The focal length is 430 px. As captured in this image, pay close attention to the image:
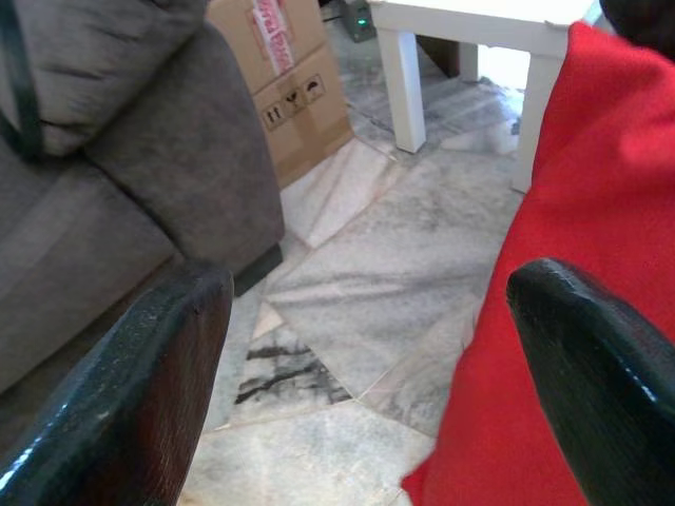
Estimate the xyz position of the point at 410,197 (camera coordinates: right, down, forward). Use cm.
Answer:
(15.2, -11.5, 90.1)

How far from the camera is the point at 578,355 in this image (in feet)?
0.24

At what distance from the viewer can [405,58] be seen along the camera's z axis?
0.79m

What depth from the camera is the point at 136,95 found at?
19.62 inches

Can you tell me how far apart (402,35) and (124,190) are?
525 millimetres

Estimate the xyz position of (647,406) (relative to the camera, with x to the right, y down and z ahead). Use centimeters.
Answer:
(4.2, 2.1, 5.7)

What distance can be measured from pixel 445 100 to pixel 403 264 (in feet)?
1.56

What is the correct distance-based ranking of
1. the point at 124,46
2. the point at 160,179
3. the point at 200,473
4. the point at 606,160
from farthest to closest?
the point at 200,473 > the point at 160,179 > the point at 124,46 > the point at 606,160

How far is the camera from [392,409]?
67.4cm

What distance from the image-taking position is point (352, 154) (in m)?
1.01

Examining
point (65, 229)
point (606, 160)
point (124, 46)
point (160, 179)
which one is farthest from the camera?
point (160, 179)

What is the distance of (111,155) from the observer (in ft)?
1.73

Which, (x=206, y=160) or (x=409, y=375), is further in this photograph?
(x=409, y=375)

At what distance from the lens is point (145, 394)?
0.06 m

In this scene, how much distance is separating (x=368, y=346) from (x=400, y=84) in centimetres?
50.3

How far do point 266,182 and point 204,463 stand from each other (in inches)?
18.41

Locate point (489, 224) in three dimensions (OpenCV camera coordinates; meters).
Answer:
(0.292, -0.054, 0.823)

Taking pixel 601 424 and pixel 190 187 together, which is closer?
pixel 601 424

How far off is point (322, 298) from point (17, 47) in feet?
1.86

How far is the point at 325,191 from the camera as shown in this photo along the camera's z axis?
968 mm

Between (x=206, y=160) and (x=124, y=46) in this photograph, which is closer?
(x=124, y=46)

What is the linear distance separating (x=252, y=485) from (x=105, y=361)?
2.283ft

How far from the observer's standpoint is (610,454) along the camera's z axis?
6.5cm
